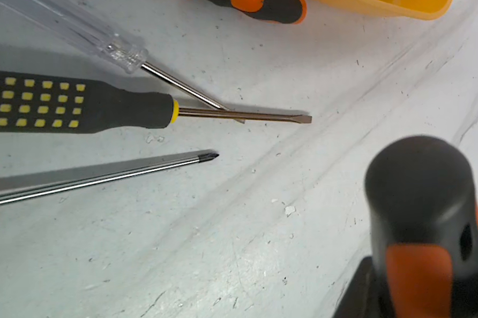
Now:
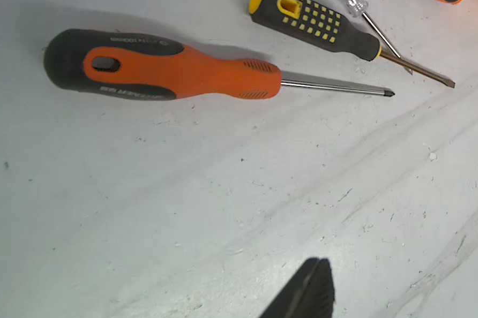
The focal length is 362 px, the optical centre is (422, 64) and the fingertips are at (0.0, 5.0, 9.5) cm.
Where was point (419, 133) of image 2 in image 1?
[266, 189]
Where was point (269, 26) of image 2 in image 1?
out of view
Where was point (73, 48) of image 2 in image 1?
out of view
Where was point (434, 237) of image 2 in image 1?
[303, 300]
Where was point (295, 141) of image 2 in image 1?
[46, 267]
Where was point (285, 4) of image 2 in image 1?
out of view
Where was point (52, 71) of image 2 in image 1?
out of view
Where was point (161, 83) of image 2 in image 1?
out of view
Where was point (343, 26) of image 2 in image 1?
[93, 100]
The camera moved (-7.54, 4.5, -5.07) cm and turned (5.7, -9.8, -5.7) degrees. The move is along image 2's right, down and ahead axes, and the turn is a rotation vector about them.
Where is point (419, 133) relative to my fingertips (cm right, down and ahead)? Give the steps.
Match in image 1: (266, 189)
Lens distortion: small
With the camera's turn undone = (266, 189) rotated by (-5.7, 9.8, 5.7) degrees = (318, 209)
Parallax in x = 318 − 419 = -101 px
Pixels from centre = 318 − 422 = -104 px
Depth = (focal length × move right − pixels from centre × move ahead) ÷ parallax = (362 × (-7.54) − (-104) × (-5.07)) ÷ (-101) = (-2729.48 − 527.28) ÷ (-101) = -3256.76 ÷ (-101) = 32.2 cm
Right of the camera ≈ -0.3 cm
Down from the camera ≈ 5.7 cm
Offset = (right, down, depth) − fingertips = (-0.3, 5.7, 32.2) − (0.0, 5.0, 9.5) = (-0.3, 0.7, 22.7) cm
Between the fingers? no
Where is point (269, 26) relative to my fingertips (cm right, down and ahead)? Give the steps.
Match in image 1: out of view, so can't triangulate
Depth ≈ 22.1 cm
Right of the camera = (x − centre x) × depth ÷ focal length = (269 − 422) × 22.1 ÷ 362 = -9.3 cm
Down from the camera = (y − centre y) × depth ÷ focal length = (26 − 64) × 22.1 ÷ 362 = -2.3 cm
Offset = (right, down, depth) − fingertips = (-9.3, -2.3, 22.1) − (0.0, 5.0, 9.5) = (-9.3, -7.3, 12.6) cm
Between the fingers? no
